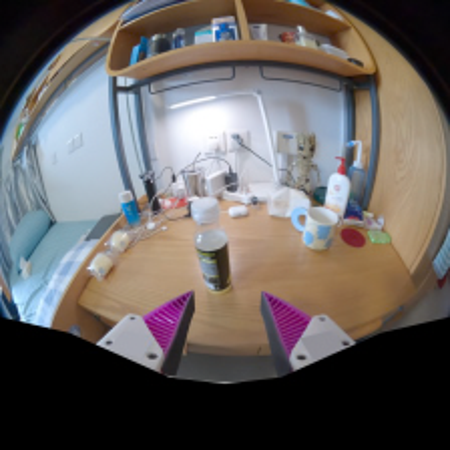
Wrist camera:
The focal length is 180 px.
Operator: Ignore everything else; how wide is the jar at x=209, y=240?
1. 7 cm
2. 3 cm
3. 5 cm
Robot: 3. 5 cm
Operator: Which is more close to camera, the jar at x=209, y=240 or the red cap?
1. the jar
2. the red cap
Robot: 1. the jar
